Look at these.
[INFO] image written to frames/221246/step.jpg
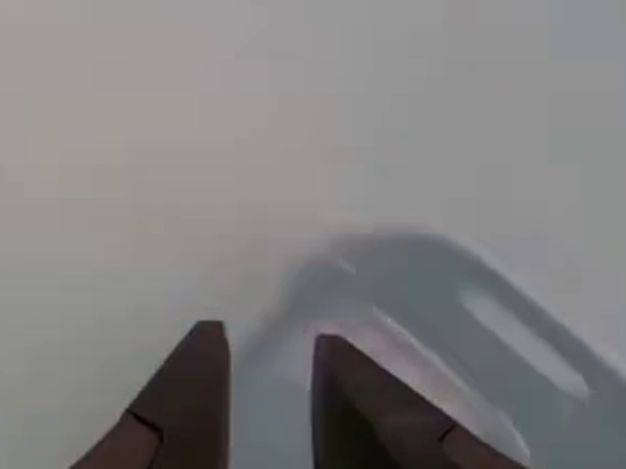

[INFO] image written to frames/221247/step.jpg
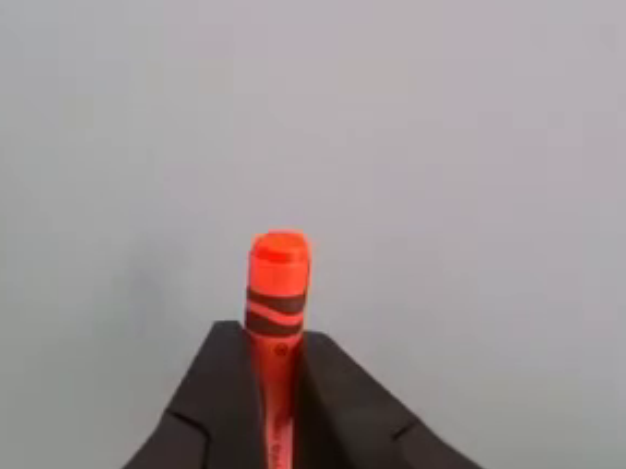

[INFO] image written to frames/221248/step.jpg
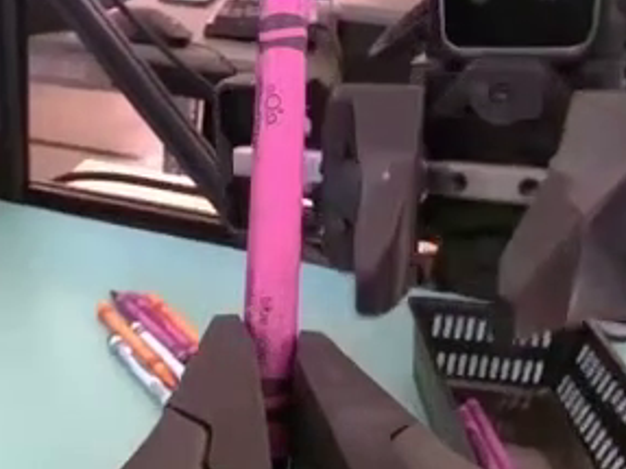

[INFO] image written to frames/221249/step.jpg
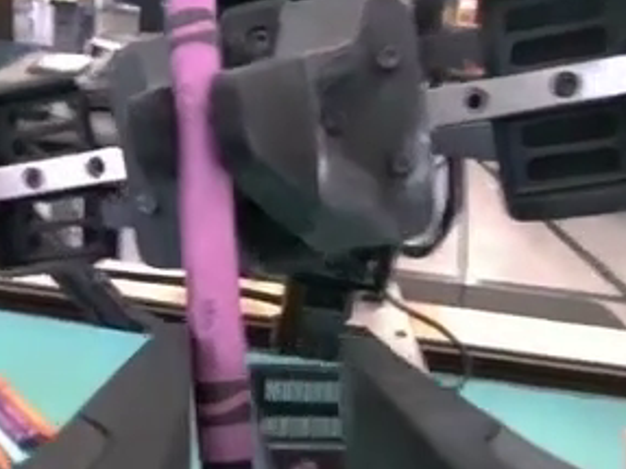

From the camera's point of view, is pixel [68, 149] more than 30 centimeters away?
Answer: nope
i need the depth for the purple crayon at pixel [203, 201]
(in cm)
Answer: 11.6 centimeters
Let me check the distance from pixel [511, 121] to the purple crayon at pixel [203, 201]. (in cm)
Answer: 10.9 centimeters
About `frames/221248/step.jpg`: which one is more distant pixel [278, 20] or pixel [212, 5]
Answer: pixel [212, 5]
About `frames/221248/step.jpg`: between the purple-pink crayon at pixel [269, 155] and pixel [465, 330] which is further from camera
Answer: pixel [465, 330]
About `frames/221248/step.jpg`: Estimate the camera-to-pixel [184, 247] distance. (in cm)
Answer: 55.0 centimeters
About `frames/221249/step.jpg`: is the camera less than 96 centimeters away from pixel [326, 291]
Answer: yep
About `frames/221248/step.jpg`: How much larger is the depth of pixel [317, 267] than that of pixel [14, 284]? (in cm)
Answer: 10.5 centimeters
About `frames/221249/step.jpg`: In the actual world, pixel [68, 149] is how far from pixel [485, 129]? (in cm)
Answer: 12.0 centimeters
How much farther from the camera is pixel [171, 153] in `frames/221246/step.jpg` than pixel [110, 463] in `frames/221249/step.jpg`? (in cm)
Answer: 10.9 centimeters
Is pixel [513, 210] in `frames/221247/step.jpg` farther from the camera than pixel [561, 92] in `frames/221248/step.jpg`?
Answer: nope
